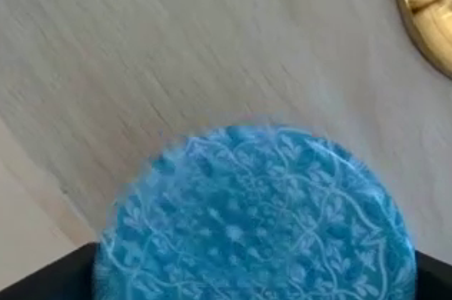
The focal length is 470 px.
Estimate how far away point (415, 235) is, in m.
0.132
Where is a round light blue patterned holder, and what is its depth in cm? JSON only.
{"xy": [255, 267], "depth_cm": 8.4}
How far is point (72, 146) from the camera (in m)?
0.120
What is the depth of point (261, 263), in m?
0.084
